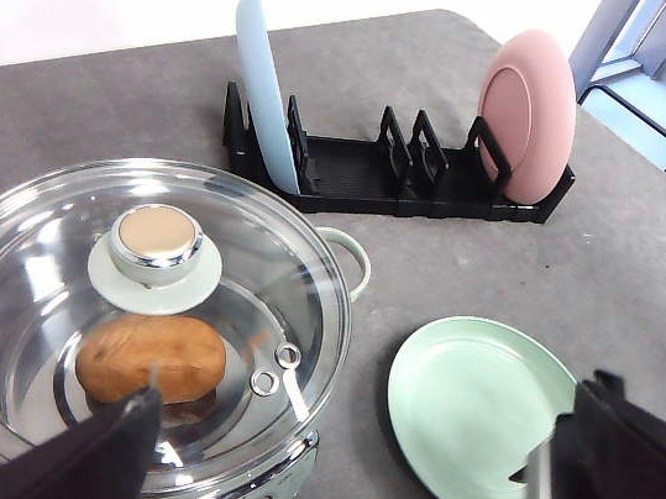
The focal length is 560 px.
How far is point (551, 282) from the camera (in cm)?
67.1
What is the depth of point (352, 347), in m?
0.533
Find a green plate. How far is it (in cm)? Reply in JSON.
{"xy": [476, 393], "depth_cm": 53.2}
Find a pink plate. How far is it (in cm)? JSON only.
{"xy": [528, 100], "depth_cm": 61.1}
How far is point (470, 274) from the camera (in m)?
0.641
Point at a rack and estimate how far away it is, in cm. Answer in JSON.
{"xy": [388, 174], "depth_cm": 70.2}
